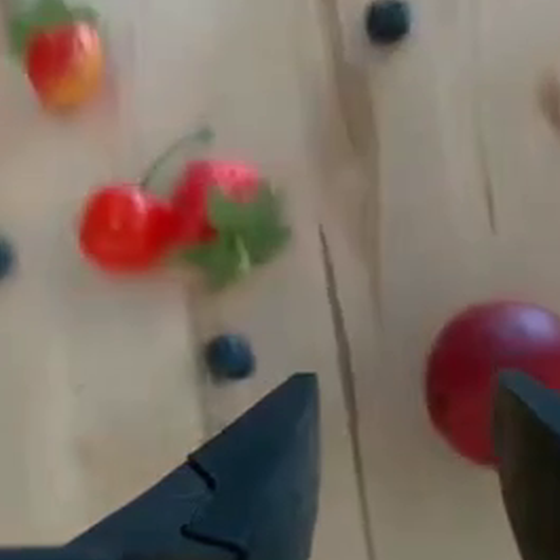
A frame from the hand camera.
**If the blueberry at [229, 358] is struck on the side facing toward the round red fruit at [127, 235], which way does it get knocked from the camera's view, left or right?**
right

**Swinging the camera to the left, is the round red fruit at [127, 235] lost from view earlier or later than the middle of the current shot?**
later

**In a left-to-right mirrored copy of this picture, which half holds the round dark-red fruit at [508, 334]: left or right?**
left

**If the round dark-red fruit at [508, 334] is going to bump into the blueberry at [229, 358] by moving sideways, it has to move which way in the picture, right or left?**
left

